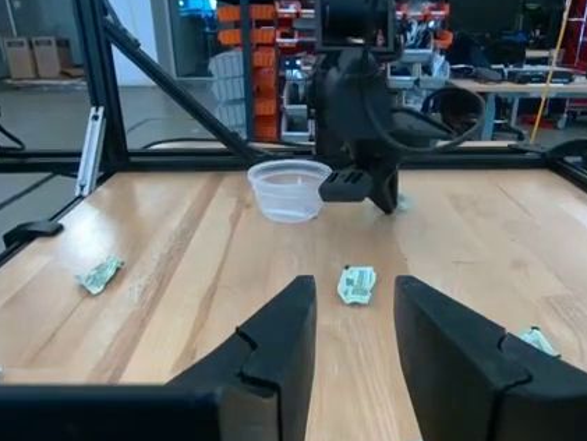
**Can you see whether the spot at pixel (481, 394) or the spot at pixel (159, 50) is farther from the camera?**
Looks like the spot at pixel (159, 50).

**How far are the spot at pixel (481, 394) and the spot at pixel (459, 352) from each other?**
Around 7 millimetres.

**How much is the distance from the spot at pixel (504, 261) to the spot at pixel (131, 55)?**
Roughly 595 millimetres.

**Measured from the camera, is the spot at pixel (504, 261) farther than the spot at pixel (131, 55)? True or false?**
false

